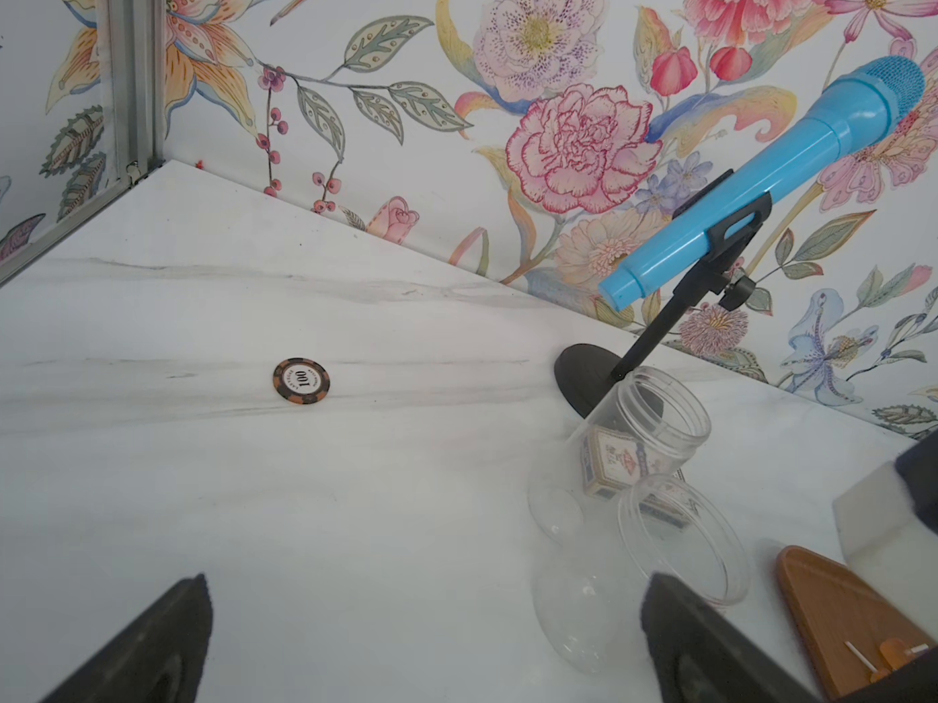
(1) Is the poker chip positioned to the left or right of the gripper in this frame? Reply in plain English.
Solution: Confirmed: left.
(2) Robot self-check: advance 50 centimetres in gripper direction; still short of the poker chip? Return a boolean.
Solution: False
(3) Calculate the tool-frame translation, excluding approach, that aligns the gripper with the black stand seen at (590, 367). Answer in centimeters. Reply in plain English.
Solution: The gripper should go 15.9 centimetres to the right and 13.0 centimetres down.
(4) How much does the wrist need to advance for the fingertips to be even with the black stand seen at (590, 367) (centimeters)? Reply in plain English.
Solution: Estimated 32.9 centimetres.
